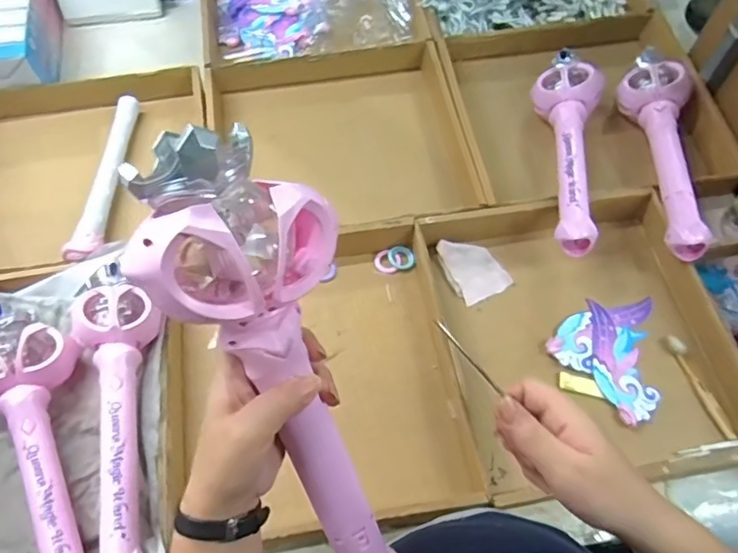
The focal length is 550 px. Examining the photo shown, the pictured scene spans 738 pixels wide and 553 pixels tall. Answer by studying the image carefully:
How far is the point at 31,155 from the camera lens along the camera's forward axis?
0.88 metres

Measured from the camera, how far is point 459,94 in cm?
88.4

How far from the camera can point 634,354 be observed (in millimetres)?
732

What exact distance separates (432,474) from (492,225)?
363 millimetres

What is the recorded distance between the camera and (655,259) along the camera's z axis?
80.9 centimetres

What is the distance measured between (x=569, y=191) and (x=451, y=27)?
0.41m

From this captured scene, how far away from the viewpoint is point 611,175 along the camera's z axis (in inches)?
35.52

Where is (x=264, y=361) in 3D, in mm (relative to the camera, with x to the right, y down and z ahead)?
(-62, 51, 326)

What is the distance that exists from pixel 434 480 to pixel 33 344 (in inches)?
19.37

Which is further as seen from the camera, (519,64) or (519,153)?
(519,64)

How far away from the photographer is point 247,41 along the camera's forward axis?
0.98m

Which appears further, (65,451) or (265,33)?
(265,33)

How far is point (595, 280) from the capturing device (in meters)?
0.77

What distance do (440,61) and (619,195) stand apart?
1.146ft

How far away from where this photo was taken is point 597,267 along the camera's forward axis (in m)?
0.77

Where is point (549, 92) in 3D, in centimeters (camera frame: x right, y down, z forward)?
(27.7, -28.2, 87.6)

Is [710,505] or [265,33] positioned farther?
[265,33]

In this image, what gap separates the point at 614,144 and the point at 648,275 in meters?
0.25

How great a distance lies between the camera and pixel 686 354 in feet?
2.39

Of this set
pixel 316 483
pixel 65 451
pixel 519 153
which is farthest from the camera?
pixel 519 153

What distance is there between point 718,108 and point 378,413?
70.1 centimetres

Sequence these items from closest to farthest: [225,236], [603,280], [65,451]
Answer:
[225,236] → [65,451] → [603,280]

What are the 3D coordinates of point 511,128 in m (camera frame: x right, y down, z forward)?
(0.224, -0.233, 0.891)
